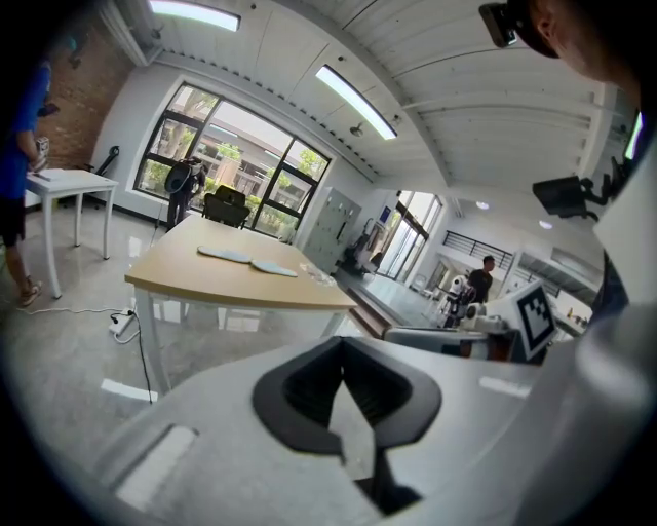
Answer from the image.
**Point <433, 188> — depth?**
about 233 centimeters

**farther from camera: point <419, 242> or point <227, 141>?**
point <419, 242>

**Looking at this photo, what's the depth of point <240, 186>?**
about 261 centimeters

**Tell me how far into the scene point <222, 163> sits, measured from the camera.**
about 224 centimeters

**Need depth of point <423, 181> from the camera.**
about 251 centimeters

